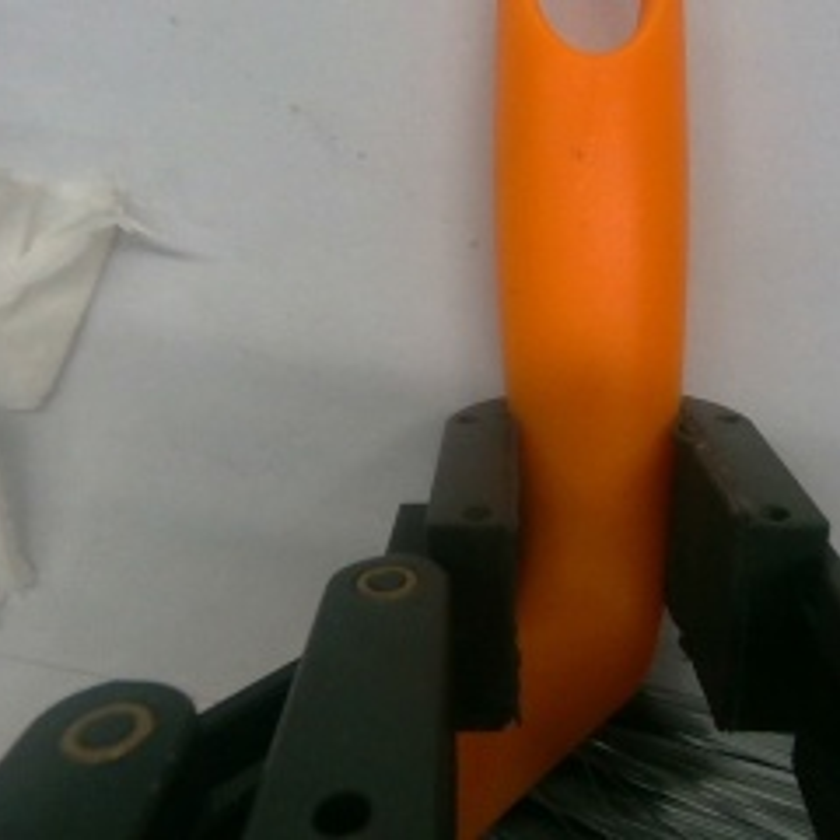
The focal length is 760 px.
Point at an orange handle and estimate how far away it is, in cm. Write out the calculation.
Position in the image: (589, 264)
Endpoints: (560, 759), (597, 46)
Size in pixels = sqrt((597 - 560)^2 + (759 - 46)^2) = 714 px
Actual size: about 8.1 cm
Distance from the camera = focal length * actual size / size in pixels = 760 * 8.1 / 714 = 8.6 cm
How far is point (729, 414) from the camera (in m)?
0.089
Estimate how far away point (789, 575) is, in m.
0.071
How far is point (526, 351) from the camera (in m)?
0.087
